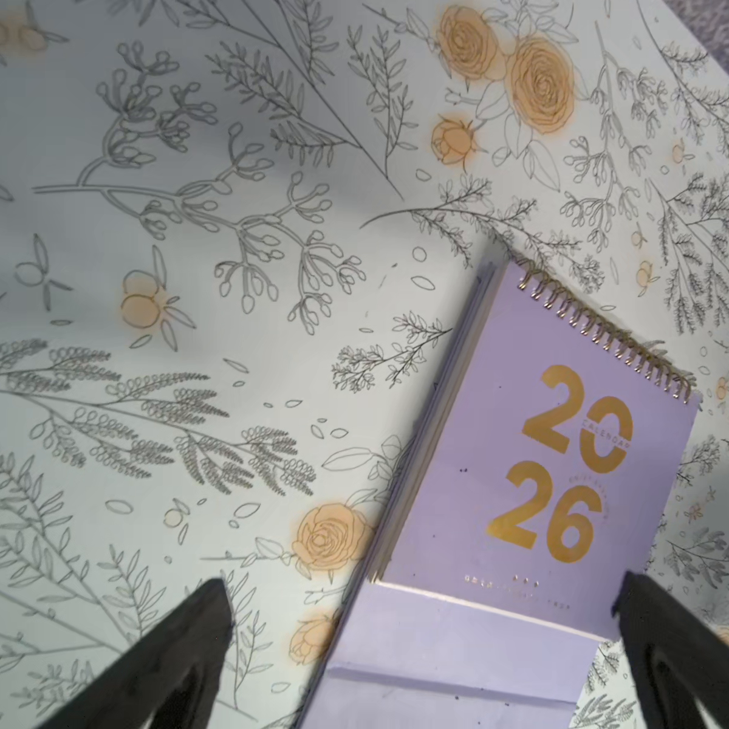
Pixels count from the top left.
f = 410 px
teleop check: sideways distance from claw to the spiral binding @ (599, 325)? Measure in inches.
Should be 3.5in right.
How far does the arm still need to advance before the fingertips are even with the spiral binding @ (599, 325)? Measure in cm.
The spiral binding @ (599, 325) is 13.0cm ahead.
